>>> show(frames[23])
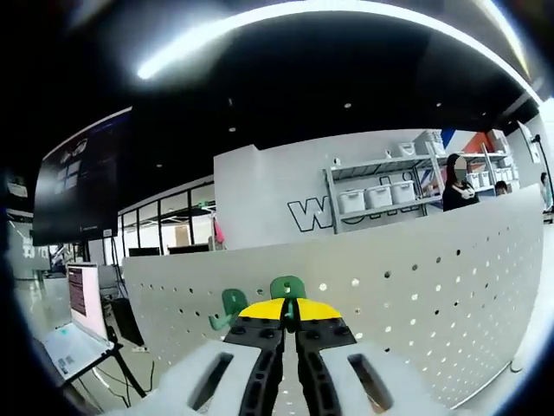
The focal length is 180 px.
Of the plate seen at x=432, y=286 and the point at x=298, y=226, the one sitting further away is the point at x=298, y=226.
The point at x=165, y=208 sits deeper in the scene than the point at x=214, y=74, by 2.21 metres.
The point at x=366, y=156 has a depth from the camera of 2.58 metres.
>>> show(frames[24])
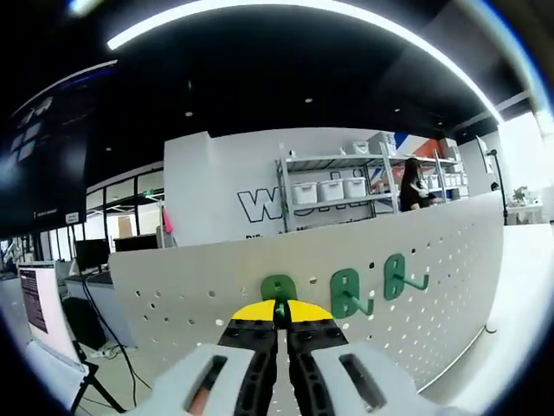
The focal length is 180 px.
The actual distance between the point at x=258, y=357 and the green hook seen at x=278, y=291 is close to 0.07 metres.
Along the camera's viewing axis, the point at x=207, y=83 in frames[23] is 1.54 metres out.
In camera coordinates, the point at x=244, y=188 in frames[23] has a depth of 2.75 metres.
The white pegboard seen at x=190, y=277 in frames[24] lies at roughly 0.12 metres from the camera.
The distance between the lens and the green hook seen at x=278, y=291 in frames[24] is 0.12 metres.
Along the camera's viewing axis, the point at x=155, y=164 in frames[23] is 2.74 metres out.
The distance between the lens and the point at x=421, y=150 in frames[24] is 3.02 metres.
